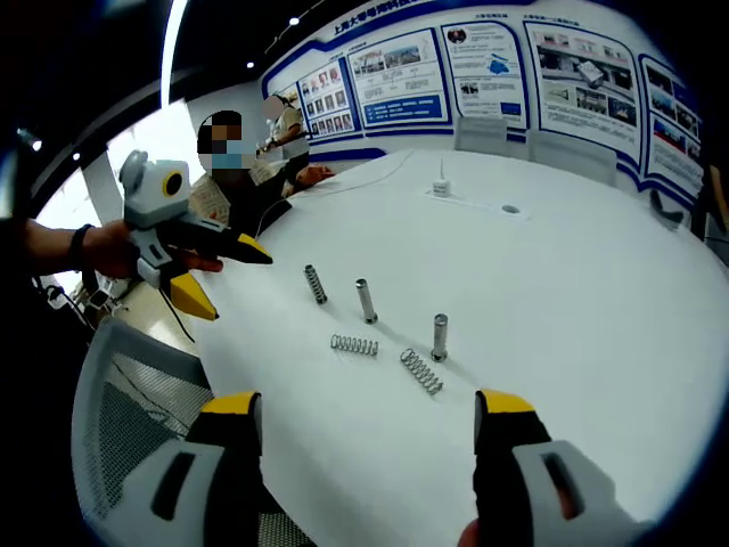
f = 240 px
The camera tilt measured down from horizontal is 36°.
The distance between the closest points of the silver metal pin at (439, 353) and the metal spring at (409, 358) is 1.1 cm.
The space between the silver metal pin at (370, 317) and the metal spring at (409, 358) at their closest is 5.6 cm.
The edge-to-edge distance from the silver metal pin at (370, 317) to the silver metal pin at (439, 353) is 8.0 cm.
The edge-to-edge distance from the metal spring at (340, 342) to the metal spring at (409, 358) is 2.5 cm.
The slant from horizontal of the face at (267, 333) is 0°.
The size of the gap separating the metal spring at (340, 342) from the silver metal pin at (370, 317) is 2.5 cm.
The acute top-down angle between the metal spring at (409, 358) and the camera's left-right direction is 62°.
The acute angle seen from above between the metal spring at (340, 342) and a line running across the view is 18°.
